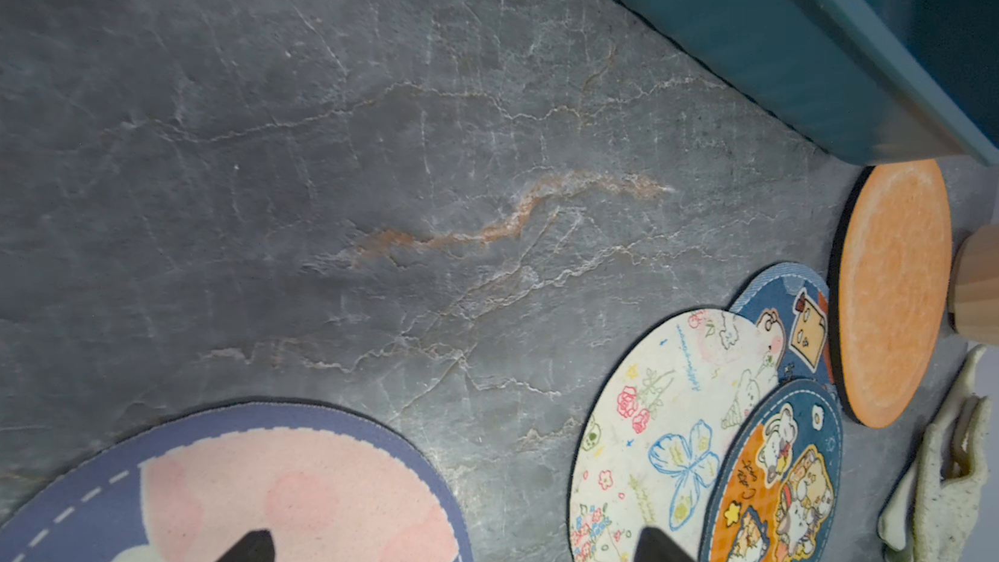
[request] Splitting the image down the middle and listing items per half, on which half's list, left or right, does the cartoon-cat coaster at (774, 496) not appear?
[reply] Left
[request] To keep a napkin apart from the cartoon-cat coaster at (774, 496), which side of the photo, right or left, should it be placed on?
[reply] Left
